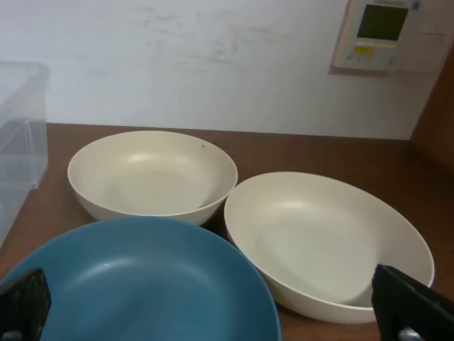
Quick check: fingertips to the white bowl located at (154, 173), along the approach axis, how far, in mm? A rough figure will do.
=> about 344 mm
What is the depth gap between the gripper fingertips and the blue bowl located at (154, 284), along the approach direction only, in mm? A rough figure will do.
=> about 147 mm
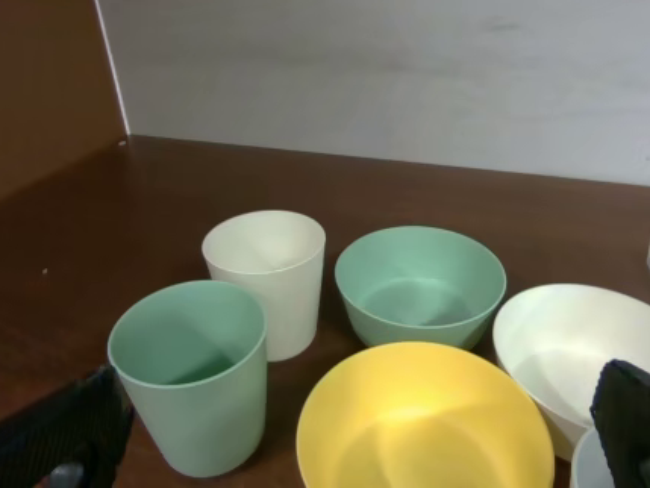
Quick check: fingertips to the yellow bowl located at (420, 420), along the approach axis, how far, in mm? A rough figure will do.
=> about 135 mm
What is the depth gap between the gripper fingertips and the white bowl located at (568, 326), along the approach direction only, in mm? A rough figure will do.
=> about 202 mm
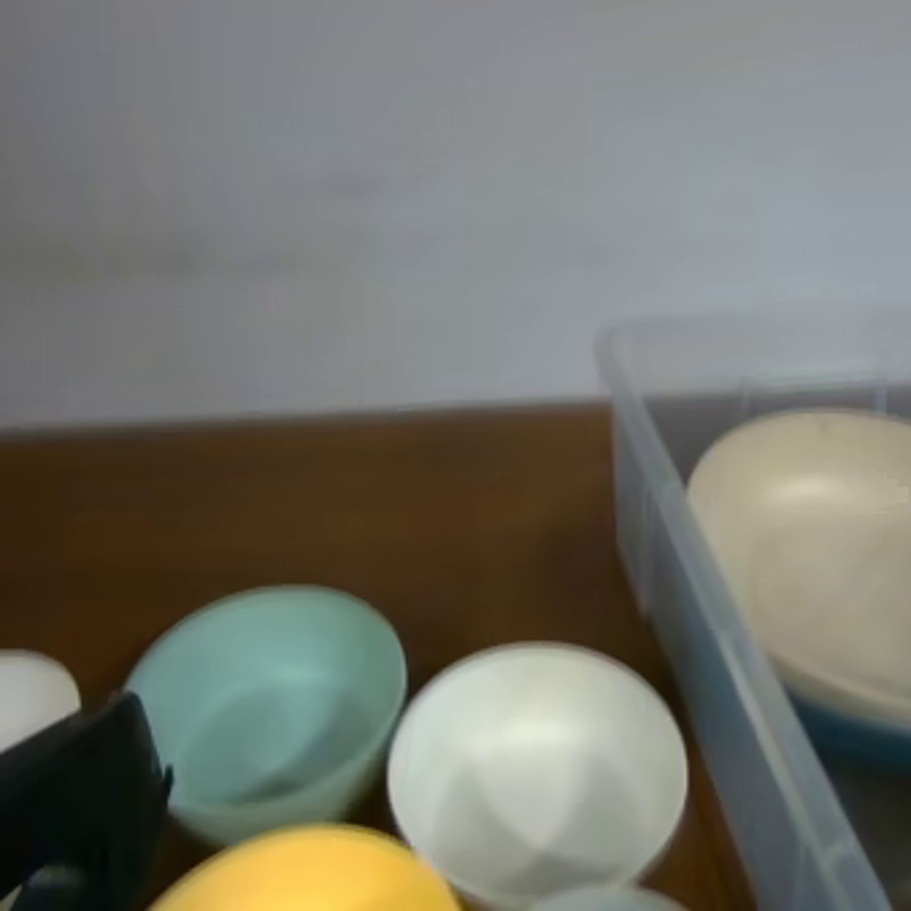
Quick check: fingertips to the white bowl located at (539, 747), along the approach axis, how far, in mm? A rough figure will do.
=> about 232 mm
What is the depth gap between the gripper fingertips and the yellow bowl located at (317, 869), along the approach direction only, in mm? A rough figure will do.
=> about 148 mm
